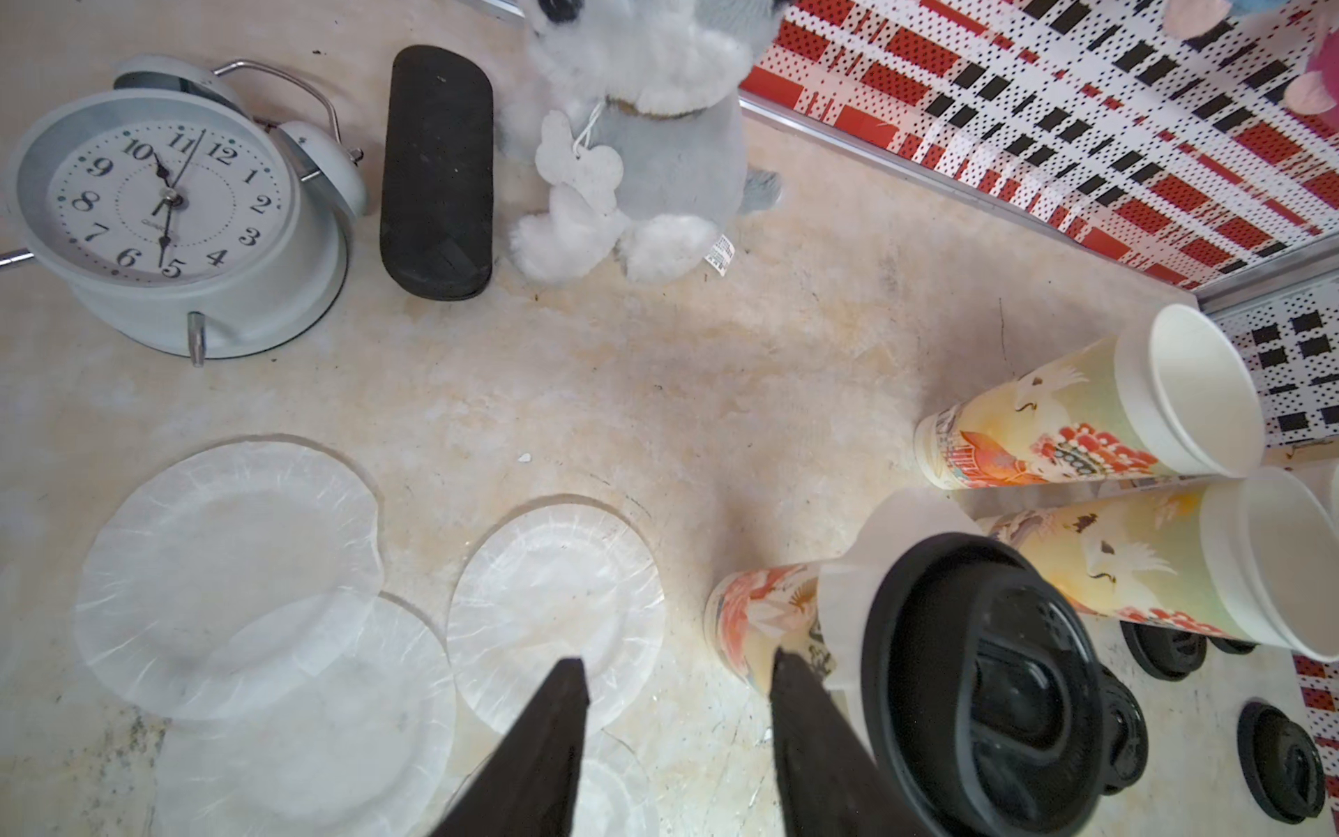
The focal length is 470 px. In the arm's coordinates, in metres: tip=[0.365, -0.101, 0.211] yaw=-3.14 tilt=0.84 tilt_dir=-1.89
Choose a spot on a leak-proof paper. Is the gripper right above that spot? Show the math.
Leak-proof paper: pixel (224, 566)
Spot straight below the gripper: (563, 614)
Offset right in the picture ≈ -0.165 m
Offset up in the picture ≈ 0.024 m
Picture right, in the arm's axes = (cos(yaw), sin(yaw)) = (cos(-3.14), sin(-3.14)) = (-1.000, -0.002)
Picture up, in the arm's axes = (-sin(yaw), cos(yaw)) = (0.002, -1.000)
Move = offset right * picture right + offset up * picture up = -0.165 * (-1.000, -0.002) + 0.024 * (0.002, -1.000) = (0.165, -0.024) m
Target = tip + move = (0.365, -0.101) + (0.165, -0.024) = (0.530, -0.125) m
Distance to move = sqrt(0.165^2 + (-0.024)^2) = 0.167 m
Lined up (within 0.02 m)? 0.167 >= 0.02, so no
